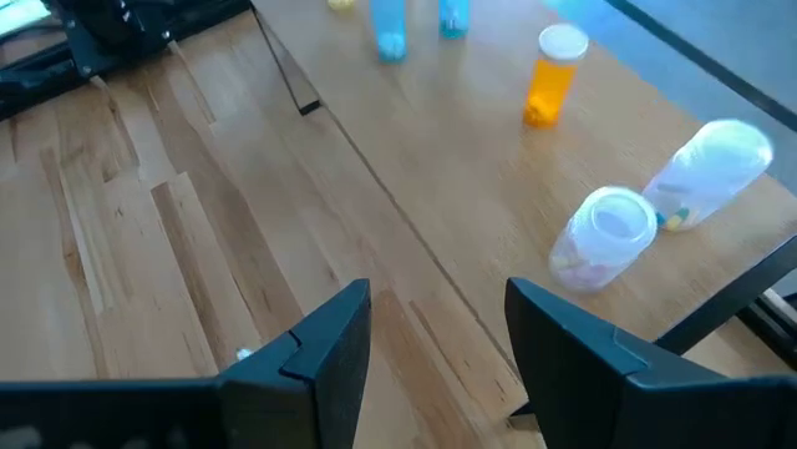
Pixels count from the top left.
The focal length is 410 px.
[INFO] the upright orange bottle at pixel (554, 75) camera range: 228 millimeters
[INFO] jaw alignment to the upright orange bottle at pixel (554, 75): 73 millimeters to the right, 55 millimeters up
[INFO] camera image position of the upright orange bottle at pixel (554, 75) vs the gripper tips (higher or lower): higher
